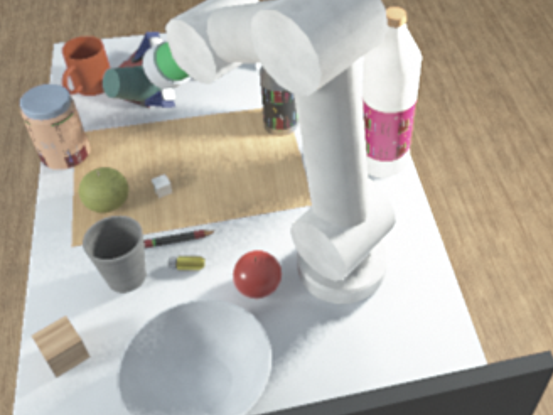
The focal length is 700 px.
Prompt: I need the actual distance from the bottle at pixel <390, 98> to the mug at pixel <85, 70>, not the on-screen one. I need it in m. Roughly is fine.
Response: Around 0.58 m.

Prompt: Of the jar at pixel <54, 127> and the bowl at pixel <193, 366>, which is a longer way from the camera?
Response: The jar.

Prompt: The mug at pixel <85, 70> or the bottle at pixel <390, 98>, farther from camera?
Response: The mug.

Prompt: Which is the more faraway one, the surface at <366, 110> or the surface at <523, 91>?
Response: The surface at <523, 91>.

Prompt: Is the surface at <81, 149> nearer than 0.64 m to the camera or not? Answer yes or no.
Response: No.

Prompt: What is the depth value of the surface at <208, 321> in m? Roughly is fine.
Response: Around 1.01 m.

